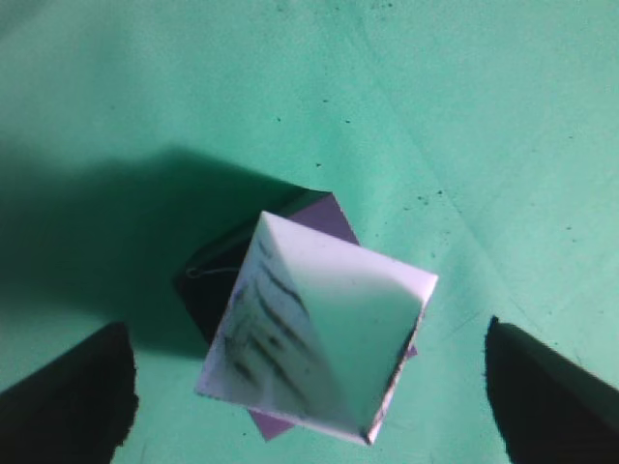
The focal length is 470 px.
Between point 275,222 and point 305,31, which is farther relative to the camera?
point 305,31

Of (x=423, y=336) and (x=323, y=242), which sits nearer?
(x=323, y=242)

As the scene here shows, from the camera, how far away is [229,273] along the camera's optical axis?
0.527 ft

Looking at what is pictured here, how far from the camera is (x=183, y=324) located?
8.75 inches

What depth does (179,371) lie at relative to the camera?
0.222m

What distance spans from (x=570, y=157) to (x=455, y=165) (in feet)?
0.194

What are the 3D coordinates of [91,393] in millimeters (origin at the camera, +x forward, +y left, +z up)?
(95, 44, -36)

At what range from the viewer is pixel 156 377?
0.729 feet

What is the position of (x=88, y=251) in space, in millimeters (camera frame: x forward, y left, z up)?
(216, 101, -17)

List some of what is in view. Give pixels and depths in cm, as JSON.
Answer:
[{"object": "cube", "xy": [208, 280], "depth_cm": 16.1}, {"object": "pyramid", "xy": [319, 330], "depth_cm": 12.3}]

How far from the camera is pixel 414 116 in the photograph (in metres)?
0.229

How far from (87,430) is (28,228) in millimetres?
149

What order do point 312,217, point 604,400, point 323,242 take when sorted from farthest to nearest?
point 312,217 → point 323,242 → point 604,400

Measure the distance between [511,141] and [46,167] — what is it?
0.217m

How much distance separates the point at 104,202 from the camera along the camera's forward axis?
0.708ft

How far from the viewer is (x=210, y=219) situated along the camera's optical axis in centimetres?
22.1

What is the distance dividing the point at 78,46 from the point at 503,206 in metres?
0.211

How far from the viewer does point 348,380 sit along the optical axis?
12.2 centimetres
